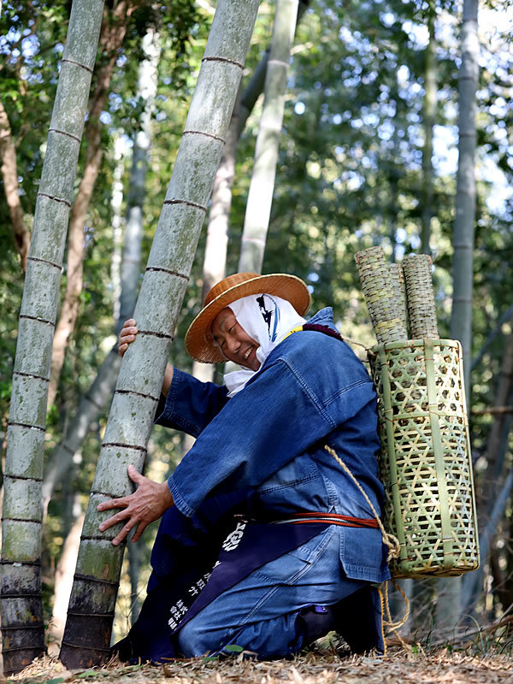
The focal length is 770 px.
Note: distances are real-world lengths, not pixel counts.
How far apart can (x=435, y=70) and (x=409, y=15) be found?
3118 mm

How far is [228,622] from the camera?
108 inches

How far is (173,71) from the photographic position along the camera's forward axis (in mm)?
5891

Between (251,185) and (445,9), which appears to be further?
(445,9)

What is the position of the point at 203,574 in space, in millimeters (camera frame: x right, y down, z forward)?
(-207, 917, 3025)

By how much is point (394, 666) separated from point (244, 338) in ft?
4.74

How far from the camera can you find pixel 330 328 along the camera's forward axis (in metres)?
3.15

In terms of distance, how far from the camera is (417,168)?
12.8 meters

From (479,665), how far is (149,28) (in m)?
4.64

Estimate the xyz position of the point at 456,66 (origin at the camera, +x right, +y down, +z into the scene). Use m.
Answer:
(2.42, -3.34, 9.31)

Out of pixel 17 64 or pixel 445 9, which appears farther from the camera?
pixel 445 9

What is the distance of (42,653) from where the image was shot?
9.64 feet

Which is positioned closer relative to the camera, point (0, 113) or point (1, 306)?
point (0, 113)

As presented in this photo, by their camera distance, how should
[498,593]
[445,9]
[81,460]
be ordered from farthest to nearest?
[81,460]
[498,593]
[445,9]

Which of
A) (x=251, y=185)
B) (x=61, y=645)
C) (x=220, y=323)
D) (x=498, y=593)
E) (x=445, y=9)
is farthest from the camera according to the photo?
(x=498, y=593)

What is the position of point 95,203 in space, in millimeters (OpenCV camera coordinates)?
(-1565, -1350, 7465)

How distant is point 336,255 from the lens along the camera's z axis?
1289 cm

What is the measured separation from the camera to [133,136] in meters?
7.54

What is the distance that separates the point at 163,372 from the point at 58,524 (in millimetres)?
12881

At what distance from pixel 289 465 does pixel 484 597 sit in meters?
2.94

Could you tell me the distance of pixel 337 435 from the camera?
2922mm

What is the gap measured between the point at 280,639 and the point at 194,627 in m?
0.31

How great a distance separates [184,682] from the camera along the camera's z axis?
2.31 m
